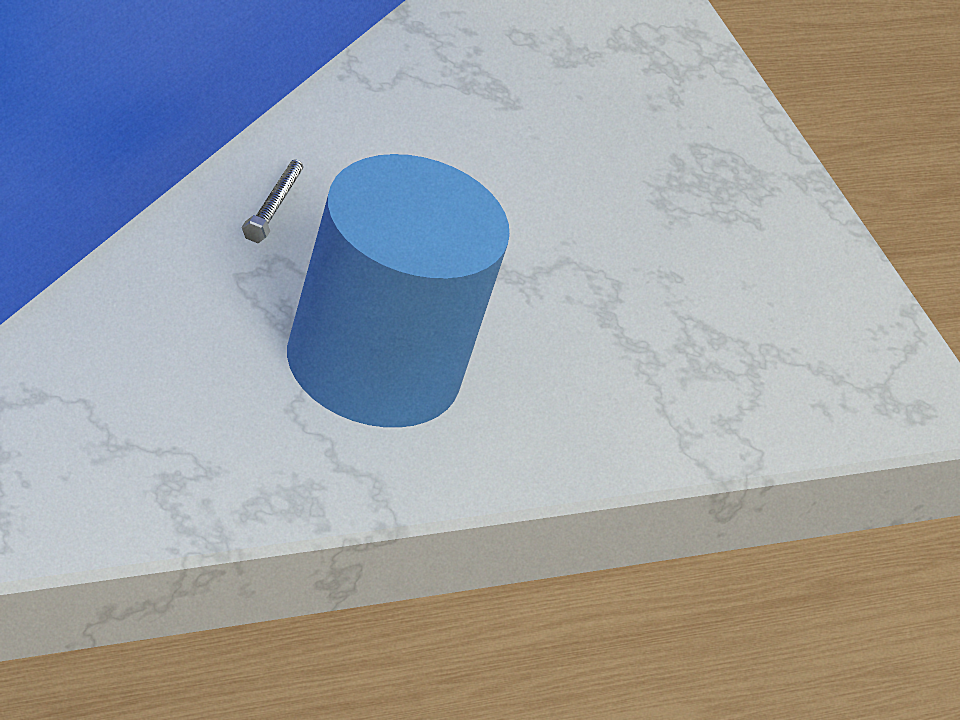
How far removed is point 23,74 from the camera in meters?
0.645

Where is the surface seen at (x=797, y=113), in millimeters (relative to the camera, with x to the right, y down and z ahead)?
(222, -173, 2013)

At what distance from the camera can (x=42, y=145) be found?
67.4 centimetres

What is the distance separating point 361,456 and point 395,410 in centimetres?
1.5

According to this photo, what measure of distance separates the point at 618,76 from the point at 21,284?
221 mm

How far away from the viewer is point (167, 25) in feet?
2.305

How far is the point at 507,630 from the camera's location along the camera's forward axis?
158.7 centimetres

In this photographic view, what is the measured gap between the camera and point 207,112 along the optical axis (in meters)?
0.756

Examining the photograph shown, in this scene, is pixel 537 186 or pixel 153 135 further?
pixel 537 186

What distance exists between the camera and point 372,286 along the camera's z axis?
27.09 inches

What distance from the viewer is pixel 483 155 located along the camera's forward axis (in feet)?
2.648

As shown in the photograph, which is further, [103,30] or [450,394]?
[450,394]

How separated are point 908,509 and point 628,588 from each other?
86.6 cm

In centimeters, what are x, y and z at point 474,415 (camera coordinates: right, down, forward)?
(-0.1, 1.4, 72.8)

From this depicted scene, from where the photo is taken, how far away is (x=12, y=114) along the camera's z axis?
65.1cm

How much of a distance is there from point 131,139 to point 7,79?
83 mm
